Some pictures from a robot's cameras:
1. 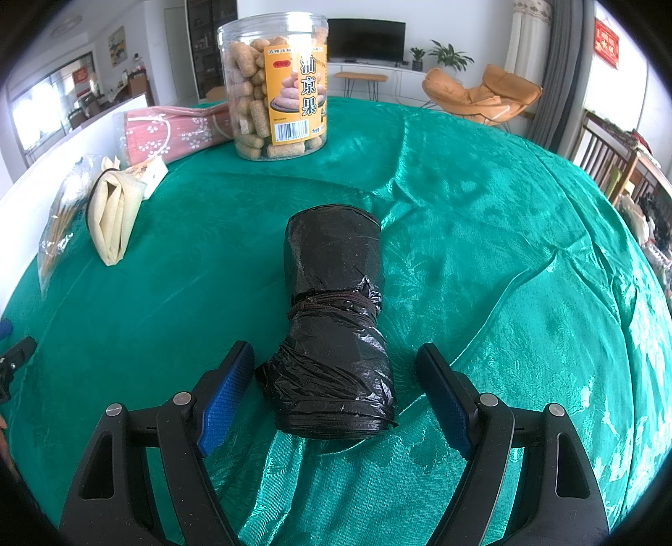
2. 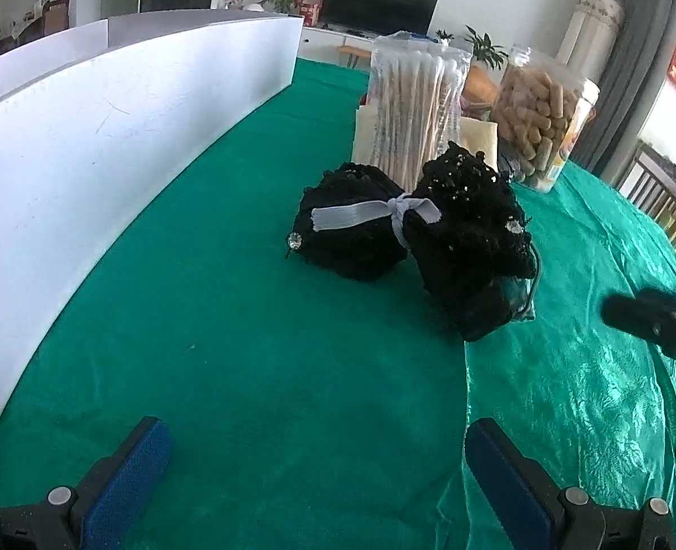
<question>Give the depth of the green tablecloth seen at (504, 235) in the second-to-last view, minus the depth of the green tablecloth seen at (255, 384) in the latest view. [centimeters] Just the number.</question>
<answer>5.8</answer>
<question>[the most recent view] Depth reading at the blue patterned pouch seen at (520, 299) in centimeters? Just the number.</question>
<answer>14.7</answer>
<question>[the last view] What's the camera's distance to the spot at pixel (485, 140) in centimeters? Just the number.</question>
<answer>21.6</answer>
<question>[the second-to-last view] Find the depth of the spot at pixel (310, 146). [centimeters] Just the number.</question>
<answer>24.4</answer>
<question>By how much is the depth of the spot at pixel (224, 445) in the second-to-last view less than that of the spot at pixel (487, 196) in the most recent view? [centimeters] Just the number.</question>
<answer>5.3</answer>
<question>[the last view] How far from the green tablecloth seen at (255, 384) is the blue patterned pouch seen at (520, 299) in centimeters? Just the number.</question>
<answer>12.2</answer>
